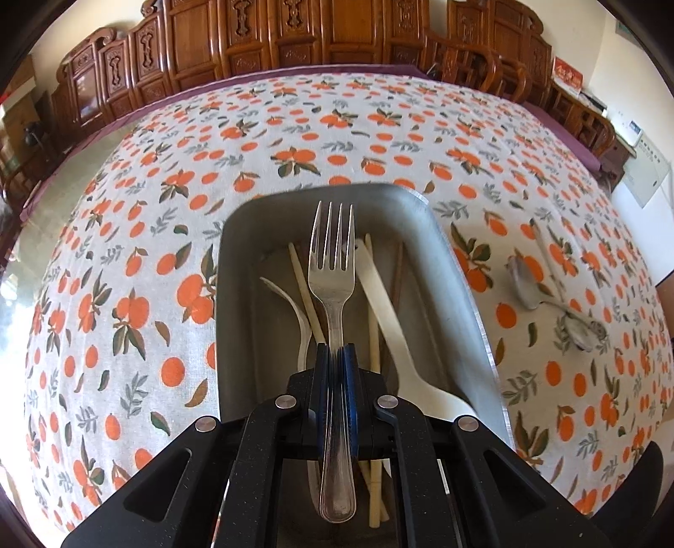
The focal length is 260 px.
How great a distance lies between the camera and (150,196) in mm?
233

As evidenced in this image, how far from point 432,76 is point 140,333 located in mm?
1208

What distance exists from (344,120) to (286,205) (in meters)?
0.229

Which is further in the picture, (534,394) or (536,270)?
(536,270)

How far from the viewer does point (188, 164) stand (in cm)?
25.7

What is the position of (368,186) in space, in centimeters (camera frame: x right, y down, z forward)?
(2.0, -6.3, 15.3)

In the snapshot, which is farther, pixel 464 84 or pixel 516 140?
pixel 464 84

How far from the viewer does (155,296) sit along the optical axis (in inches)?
6.81

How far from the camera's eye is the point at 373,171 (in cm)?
24.2

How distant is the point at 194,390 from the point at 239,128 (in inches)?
13.00

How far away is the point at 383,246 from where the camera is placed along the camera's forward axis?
0.626 feet

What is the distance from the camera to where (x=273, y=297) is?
0.566ft

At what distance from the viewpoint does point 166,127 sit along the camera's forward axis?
328 mm

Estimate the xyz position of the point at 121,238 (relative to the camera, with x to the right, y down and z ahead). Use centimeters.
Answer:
(-23.2, -5.2, 20.3)

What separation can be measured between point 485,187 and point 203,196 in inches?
11.88

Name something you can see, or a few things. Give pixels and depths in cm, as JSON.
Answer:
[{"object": "grey metal box", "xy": [452, 261], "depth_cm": 12.6}, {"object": "metal fork", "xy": [331, 270], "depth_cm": 15.2}, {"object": "white plastic spoon", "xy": [381, 304], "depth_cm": 15.3}, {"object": "metal spoon", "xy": [524, 283], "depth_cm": 17.3}]

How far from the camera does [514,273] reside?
0.564 feet

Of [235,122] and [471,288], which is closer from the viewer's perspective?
[471,288]
